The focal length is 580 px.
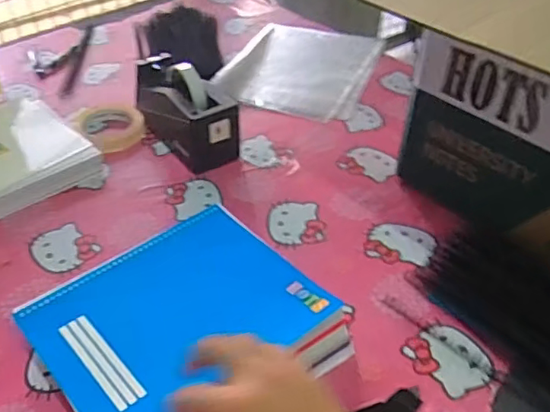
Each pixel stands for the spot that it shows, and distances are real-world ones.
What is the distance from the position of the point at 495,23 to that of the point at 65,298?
1.723 ft

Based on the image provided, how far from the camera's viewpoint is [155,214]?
29.55 inches

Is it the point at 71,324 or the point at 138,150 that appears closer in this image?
the point at 71,324

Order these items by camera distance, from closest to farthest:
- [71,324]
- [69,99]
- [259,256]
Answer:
[71,324] → [259,256] → [69,99]

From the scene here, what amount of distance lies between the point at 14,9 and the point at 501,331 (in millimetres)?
1654

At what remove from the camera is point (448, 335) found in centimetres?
61.4

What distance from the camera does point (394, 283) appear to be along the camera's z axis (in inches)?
26.23

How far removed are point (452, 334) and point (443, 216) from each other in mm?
184

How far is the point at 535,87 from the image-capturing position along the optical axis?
60.6cm

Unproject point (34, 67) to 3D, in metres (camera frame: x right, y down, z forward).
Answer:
(-0.444, -0.256, 1.052)

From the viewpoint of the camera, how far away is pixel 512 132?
647 mm

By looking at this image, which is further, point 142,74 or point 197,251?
point 142,74

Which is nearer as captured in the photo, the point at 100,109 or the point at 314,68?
the point at 100,109

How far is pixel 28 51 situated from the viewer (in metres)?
1.081

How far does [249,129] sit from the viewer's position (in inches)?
35.85

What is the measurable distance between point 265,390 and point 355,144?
611 mm

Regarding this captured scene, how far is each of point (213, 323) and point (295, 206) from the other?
25.8 centimetres

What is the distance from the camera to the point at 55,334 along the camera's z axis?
0.526m

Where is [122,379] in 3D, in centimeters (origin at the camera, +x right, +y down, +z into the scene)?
(-13.2, 15.1, 49.5)

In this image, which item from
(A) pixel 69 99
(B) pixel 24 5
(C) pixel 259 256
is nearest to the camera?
(C) pixel 259 256

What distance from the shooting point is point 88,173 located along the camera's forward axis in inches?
31.77

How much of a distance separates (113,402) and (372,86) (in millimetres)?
774

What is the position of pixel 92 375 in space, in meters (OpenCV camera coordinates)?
(-0.159, 0.148, 0.497)
